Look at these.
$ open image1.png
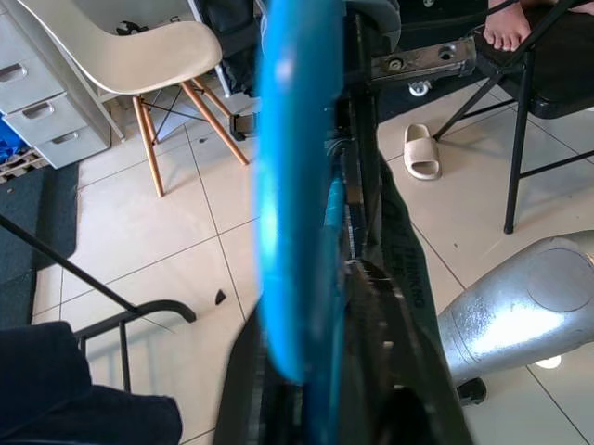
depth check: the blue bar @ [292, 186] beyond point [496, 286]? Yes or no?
no
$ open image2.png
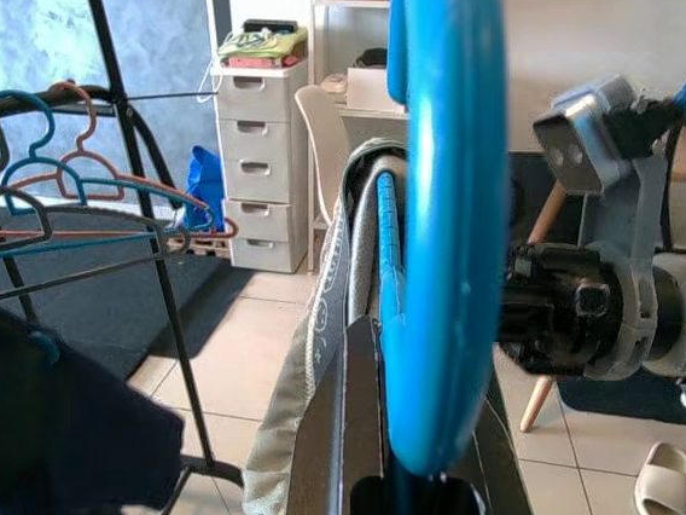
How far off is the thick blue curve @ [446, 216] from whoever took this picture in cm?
5.1 centimeters
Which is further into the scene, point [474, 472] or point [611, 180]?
point [611, 180]
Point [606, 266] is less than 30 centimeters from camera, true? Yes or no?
yes
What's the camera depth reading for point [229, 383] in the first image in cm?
6.9 centimeters
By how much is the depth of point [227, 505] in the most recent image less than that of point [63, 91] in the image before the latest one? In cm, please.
37.6 centimeters
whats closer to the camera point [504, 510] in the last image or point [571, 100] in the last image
point [504, 510] in the last image
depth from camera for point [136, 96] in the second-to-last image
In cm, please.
121.3 centimeters
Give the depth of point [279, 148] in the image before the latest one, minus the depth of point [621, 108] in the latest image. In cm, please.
-13.5 centimeters
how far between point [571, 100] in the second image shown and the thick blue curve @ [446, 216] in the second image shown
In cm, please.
19.4 centimeters
